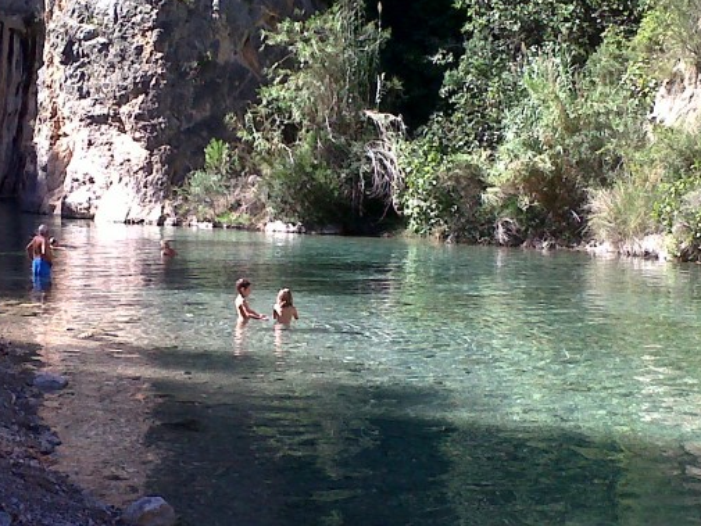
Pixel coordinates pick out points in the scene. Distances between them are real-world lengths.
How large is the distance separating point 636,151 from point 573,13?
26.3 feet

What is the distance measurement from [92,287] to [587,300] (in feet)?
25.9

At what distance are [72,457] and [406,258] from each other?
1637 cm

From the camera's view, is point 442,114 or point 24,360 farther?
point 442,114

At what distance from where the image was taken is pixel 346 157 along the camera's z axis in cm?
3237

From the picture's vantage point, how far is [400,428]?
25.7ft

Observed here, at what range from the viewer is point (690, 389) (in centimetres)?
929

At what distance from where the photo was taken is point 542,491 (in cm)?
637

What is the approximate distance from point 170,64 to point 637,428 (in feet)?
102

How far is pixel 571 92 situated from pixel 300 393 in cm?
2040

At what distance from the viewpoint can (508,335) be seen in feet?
39.9

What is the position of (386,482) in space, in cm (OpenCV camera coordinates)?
(23, 143, 653)

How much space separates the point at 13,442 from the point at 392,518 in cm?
271

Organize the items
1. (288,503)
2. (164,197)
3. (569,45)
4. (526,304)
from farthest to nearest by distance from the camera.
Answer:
(164,197), (569,45), (526,304), (288,503)

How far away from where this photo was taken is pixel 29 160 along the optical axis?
43443 millimetres

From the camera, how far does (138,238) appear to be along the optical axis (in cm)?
2818

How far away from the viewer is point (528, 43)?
32544 millimetres

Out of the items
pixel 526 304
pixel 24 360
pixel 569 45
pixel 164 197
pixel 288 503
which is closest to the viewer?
pixel 288 503

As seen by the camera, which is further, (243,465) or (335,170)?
(335,170)

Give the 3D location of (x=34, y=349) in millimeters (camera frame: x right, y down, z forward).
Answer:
(-3423, 930, 10774)

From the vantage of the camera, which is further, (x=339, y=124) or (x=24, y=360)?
(x=339, y=124)

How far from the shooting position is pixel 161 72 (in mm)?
36501

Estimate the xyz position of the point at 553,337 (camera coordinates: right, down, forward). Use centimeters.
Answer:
(242, 89, 1199)
